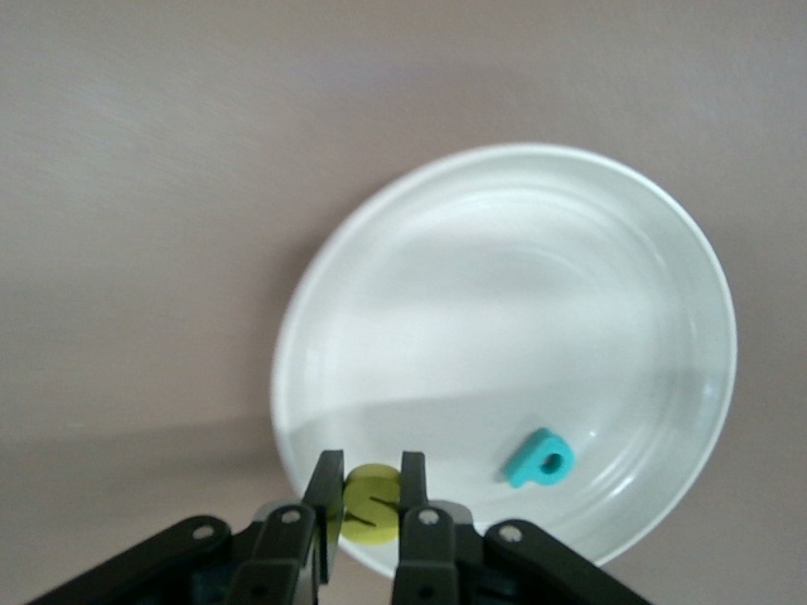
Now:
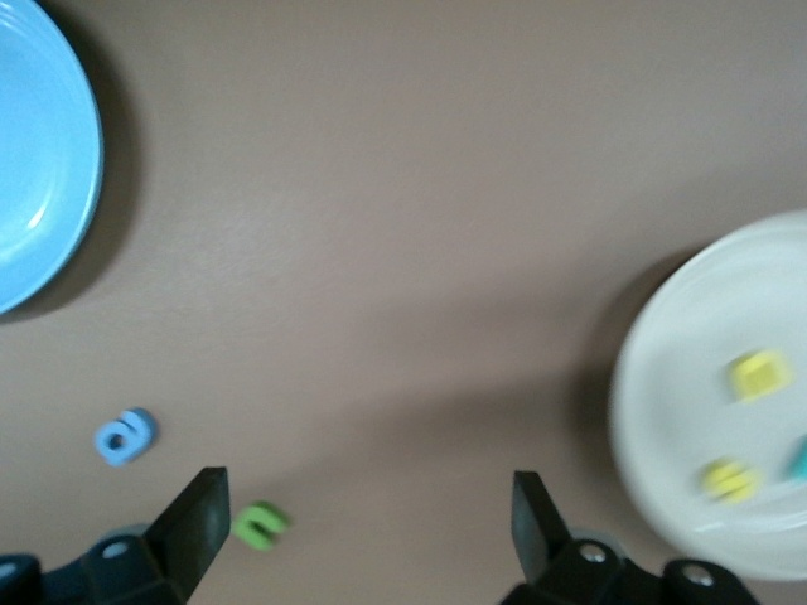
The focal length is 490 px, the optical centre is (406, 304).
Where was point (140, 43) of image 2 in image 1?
out of view
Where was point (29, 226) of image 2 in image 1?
out of view
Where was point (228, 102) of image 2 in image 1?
out of view
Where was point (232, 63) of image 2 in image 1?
out of view
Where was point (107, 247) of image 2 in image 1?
out of view
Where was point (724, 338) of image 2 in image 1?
[455, 300]
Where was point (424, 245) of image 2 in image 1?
[31, 70]
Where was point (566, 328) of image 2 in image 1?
[246, 246]
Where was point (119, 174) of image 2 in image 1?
out of view
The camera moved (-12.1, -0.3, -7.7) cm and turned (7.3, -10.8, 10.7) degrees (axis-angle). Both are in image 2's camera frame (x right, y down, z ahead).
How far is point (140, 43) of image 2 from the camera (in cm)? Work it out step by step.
In image 1: out of view, so can't triangulate
Depth by eye ≈ 27.9 cm
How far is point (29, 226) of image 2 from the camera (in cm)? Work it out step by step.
In image 1: out of view, so can't triangulate
Depth by eye ≈ 27.8 cm
